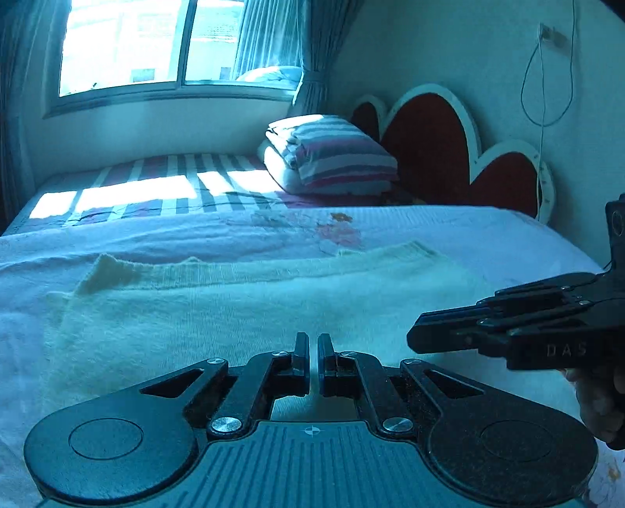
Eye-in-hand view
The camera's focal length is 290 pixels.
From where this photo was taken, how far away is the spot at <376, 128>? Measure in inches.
Approx. 61.8 in.

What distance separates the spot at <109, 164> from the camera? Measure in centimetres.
Approx. 131.6 cm.

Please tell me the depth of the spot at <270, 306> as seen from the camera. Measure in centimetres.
Approx. 20.5 cm.

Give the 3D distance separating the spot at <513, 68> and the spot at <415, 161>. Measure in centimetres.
Approx. 72.0 cm.

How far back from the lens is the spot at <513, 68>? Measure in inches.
Approx. 30.5 in.

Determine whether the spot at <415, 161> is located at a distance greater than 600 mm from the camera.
Yes.

